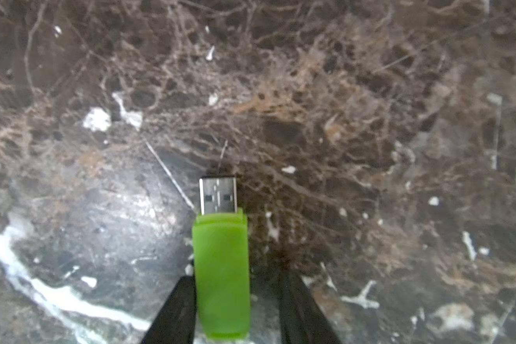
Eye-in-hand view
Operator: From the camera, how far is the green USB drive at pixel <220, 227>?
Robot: approx. 8.5 cm
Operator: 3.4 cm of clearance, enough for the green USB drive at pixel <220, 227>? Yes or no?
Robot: yes
